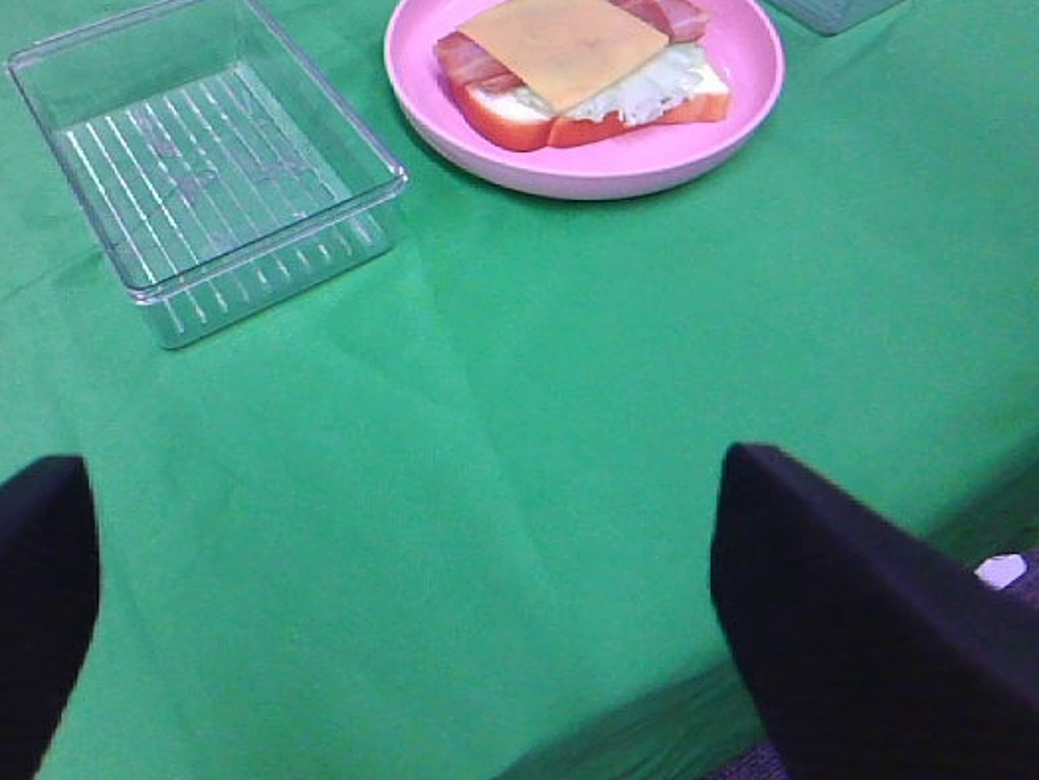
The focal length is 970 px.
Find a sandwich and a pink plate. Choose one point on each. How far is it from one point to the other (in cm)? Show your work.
Sandwich: pixel (570, 62), depth ≈ 51.2 cm
Pink plate: pixel (654, 157), depth ≈ 50.4 cm
Difference across the image ≈ 6.5 cm
Depth difference = 51.2 − 50.4 = 0.8 cm
Straight-line distance = √(difference across the image² + depth difference²) = √(6.5² + 0.8²) = 6.5 cm
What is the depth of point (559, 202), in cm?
49.3
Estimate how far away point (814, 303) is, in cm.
44.7
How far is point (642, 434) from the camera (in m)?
0.41
